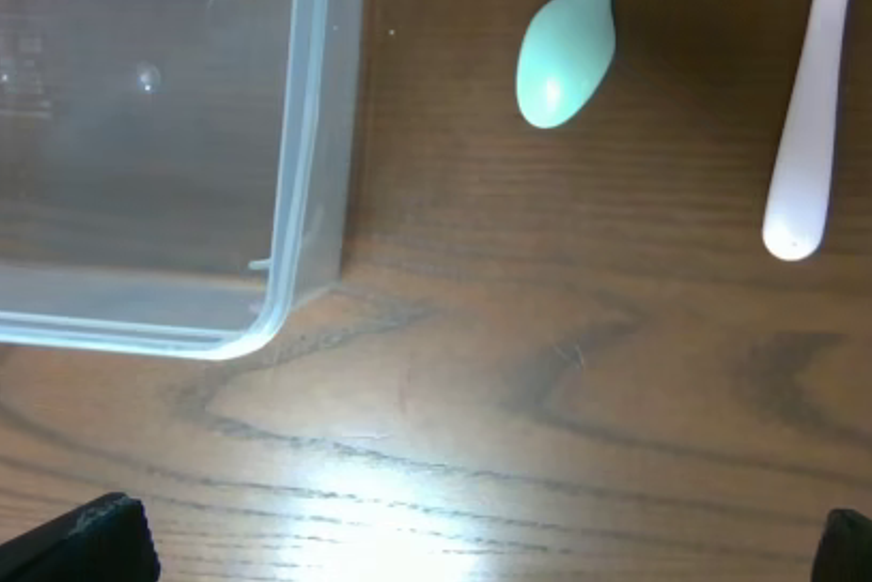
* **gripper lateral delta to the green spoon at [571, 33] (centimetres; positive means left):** -3.5
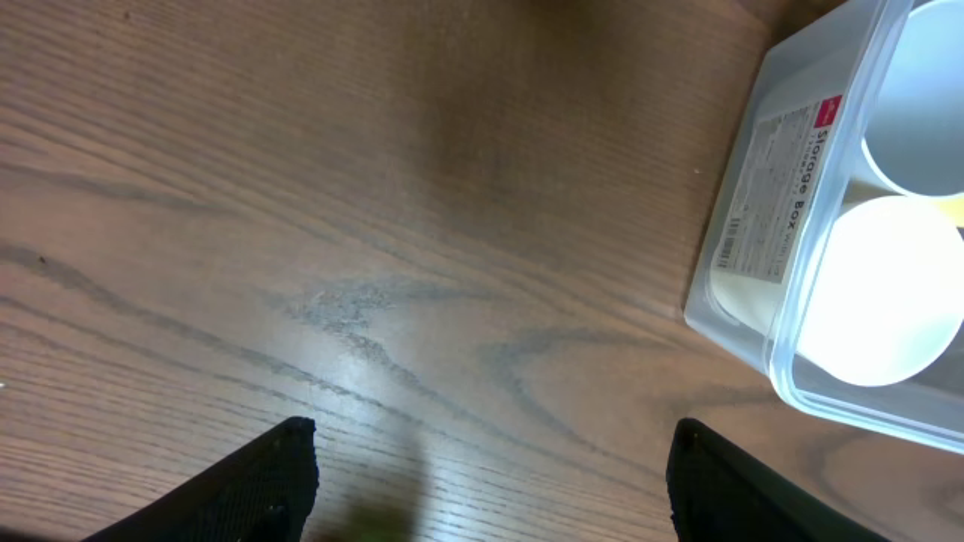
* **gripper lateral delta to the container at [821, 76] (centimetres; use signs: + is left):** -14.6
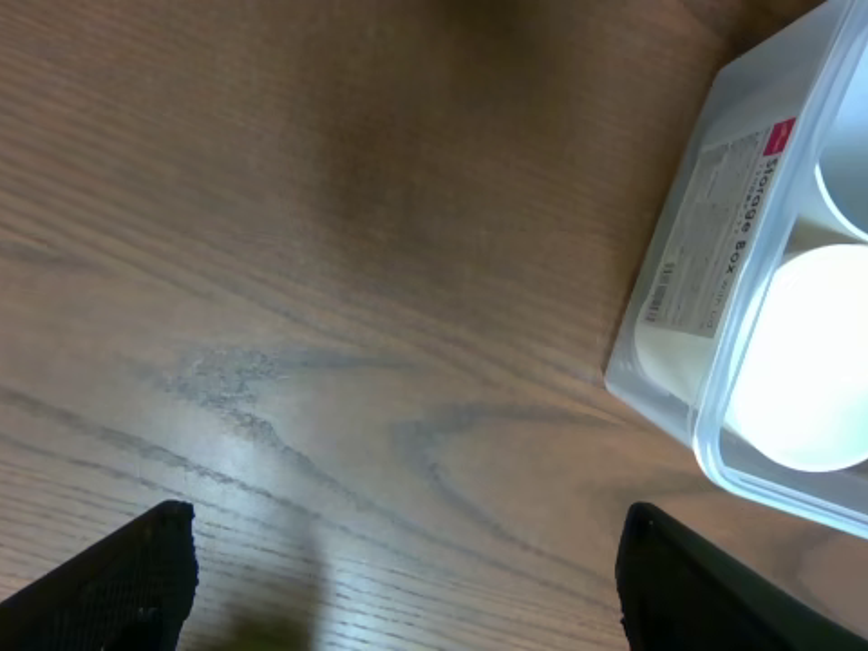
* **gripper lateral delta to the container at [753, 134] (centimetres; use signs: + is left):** -12.7
